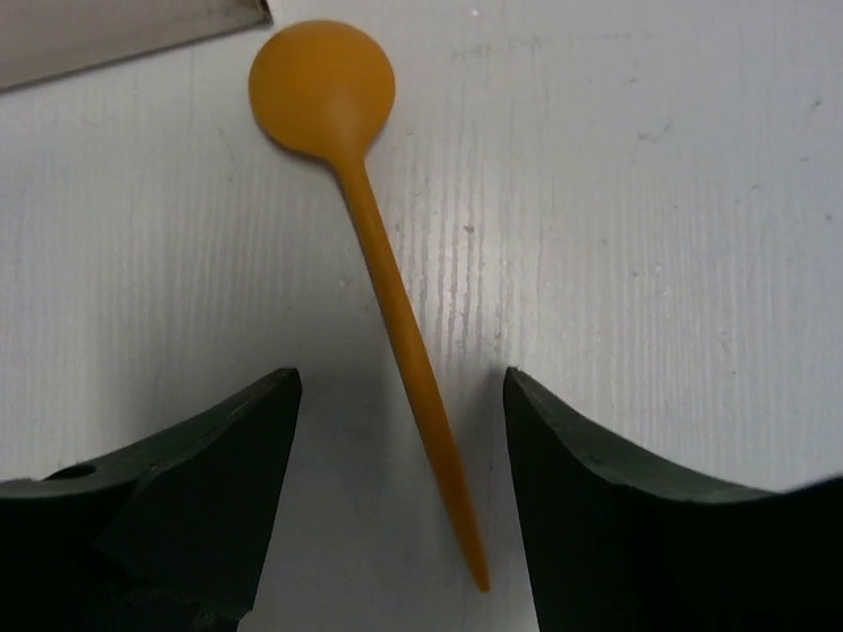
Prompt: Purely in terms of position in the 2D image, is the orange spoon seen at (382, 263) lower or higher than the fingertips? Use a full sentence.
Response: In the 2D image, the orange spoon seen at (382, 263) appears higher than the fingertips.

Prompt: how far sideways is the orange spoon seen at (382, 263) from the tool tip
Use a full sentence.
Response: The lateral offset of the orange spoon seen at (382, 263) from the gripper fingertips is 0.5 centimeters to the left.

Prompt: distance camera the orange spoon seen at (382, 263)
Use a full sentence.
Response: In camera coordinates, the orange spoon seen at (382, 263) has a depth of 14.9 centimeters.

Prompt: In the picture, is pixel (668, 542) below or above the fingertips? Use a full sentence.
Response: In the picture, pixel (668, 542) is below the fingertips.

